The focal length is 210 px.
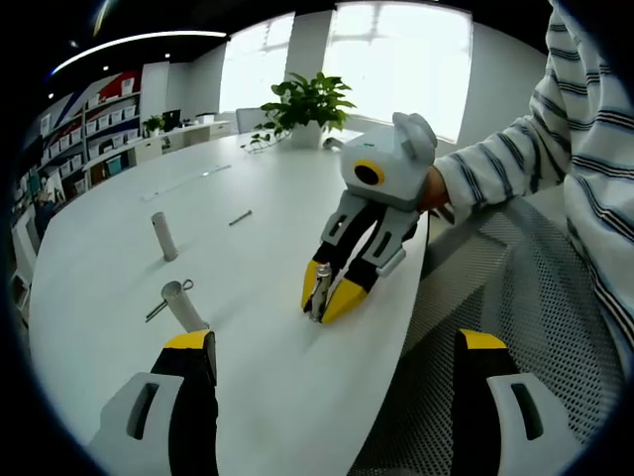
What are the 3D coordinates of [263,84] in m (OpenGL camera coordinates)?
(-1.117, 2.591, -2.598)

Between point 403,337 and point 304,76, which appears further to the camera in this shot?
point 304,76

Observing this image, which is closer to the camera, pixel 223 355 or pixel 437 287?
pixel 223 355

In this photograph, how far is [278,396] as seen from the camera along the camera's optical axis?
12.7cm

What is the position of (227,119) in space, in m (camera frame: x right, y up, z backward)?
(-2.025, 2.396, -3.216)

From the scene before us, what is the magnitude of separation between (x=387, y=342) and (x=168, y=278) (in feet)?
0.856

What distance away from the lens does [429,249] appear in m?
0.326

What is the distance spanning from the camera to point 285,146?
33.32 inches

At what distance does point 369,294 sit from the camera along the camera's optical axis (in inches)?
8.99

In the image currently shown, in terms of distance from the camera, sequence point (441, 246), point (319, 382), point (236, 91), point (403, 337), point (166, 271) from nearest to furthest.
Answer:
1. point (319, 382)
2. point (403, 337)
3. point (166, 271)
4. point (441, 246)
5. point (236, 91)

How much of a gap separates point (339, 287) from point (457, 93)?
8.333 feet

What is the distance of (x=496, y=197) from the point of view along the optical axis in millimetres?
200

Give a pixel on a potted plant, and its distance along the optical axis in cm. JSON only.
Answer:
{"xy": [310, 104], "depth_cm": 74.8}

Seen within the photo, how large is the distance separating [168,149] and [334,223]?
15.898 feet

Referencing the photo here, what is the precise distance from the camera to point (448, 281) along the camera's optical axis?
10.41 inches

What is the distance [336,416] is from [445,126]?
8.319 feet

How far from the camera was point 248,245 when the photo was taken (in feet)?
0.890

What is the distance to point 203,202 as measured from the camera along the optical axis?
35.8 centimetres
